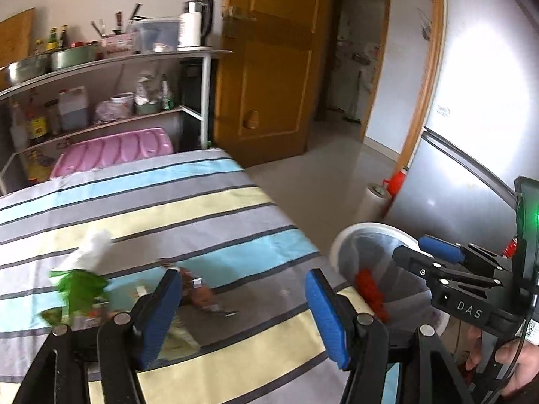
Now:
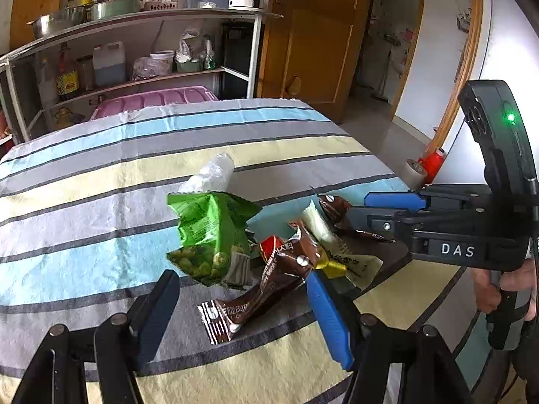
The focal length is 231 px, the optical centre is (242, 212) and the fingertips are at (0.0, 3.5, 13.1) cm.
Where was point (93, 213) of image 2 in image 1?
[22, 273]
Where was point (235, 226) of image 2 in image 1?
[91, 294]
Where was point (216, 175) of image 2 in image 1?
[88, 251]
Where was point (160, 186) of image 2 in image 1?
[63, 255]
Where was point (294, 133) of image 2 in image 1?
[189, 192]
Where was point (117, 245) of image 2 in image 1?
[32, 299]
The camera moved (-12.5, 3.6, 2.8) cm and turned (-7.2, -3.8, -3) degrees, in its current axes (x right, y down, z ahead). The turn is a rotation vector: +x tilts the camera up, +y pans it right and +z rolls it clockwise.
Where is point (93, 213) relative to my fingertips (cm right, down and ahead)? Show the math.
In image 1: (22, 273)
Lens distortion: too large to triangulate
Depth by eye ≈ 17.0 cm
Right of the camera ≈ -12.9 cm
Down from the camera ≈ 0.1 cm
From the fingertips = (right, down, depth) − fingertips = (-12.9, 0.1, 17.0) − (0.0, 3.5, 13.1) = (-12.9, -3.4, 3.9) cm
Between the fingers? no
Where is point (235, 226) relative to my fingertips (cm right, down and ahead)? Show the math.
In image 1: (91, 294)
Lens distortion: too large to triangulate
Depth by eye ≈ 14.2 cm
Right of the camera = (x − centre x) × depth / focal length = (235 − 242) × 14.2 / 231 = -0.4 cm
Down from the camera = (y − centre y) × depth / focal length = (226 − 212) × 14.2 / 231 = 0.9 cm
From the fingertips = (right, down, depth) − fingertips = (-0.4, 0.9, 14.2) − (0.0, 3.5, 13.1) = (-0.4, -2.6, 1.1) cm
Between the fingers? no
